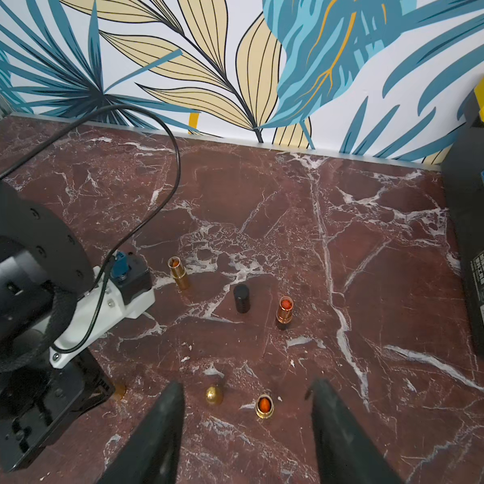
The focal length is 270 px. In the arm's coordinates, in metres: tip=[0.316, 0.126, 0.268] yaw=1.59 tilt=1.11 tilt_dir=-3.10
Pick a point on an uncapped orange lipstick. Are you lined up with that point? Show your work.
Uncapped orange lipstick: pixel (265, 406)
Going straight down, the gripper lands at: (252, 439)
Error right in the picture ~ 0.012 m
Error up in the picture ~ 0.023 m
Picture right, in the arm's axes = (cos(yaw), sin(yaw)) = (cos(1.59), sin(1.59)) = (-0.019, 1.000)
Picture up, in the arm's axes = (-sin(yaw), cos(yaw)) = (-1.000, -0.019)
Move = error right * picture right + error up * picture up = 0.012 * (-0.019, 1.000) + 0.023 * (-1.000, -0.019) = (-0.023, 0.012) m
Goal = tip + move = (0.316, 0.126) + (-0.023, 0.012) = (0.293, 0.138) m
Distance to move = sqrt((-0.023)**2 + 0.012**2) = 0.026 m
Lined up (within 0.02 m)? 0.026 >= 0.02, so no
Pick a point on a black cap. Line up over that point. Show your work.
Black cap: pixel (243, 299)
Going straight down, the gripper lands at: (252, 439)
Error right in the picture ~ -0.011 m
Error up in the picture ~ 0.132 m
Picture right, in the arm's axes = (cos(yaw), sin(yaw)) = (cos(1.59), sin(1.59)) = (-0.019, 1.000)
Picture up, in the arm's axes = (-sin(yaw), cos(yaw)) = (-1.000, -0.019)
Move = error right * picture right + error up * picture up = -0.011 * (-0.019, 1.000) + 0.132 * (-1.000, -0.019) = (-0.132, -0.014) m
Goal = tip + move = (0.316, 0.126) + (-0.132, -0.014) = (0.184, 0.112) m
Distance to move = sqrt((-0.132)**2 + (-0.014)**2) = 0.133 m
Lined up to begin with (within 0.02 m)? 0.133 >= 0.02, so no
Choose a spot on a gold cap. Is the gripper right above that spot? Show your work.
Gold cap: pixel (213, 393)
Going straight down, the gripper lands at: (252, 439)
Error right in the picture ~ -0.041 m
Error up in the picture ~ 0.036 m
Picture right, in the arm's axes = (cos(yaw), sin(yaw)) = (cos(1.59), sin(1.59)) = (-0.019, 1.000)
Picture up, in the arm's axes = (-sin(yaw), cos(yaw)) = (-1.000, -0.019)
Move = error right * picture right + error up * picture up = -0.041 * (-0.019, 1.000) + 0.036 * (-1.000, -0.019) = (-0.035, -0.042) m
Goal = tip + move = (0.316, 0.126) + (-0.035, -0.042) = (0.281, 0.084) m
Distance to move = sqrt((-0.035)**2 + (-0.042)**2) = 0.055 m
Lined up (within 0.02 m)? 0.055 >= 0.02, so no
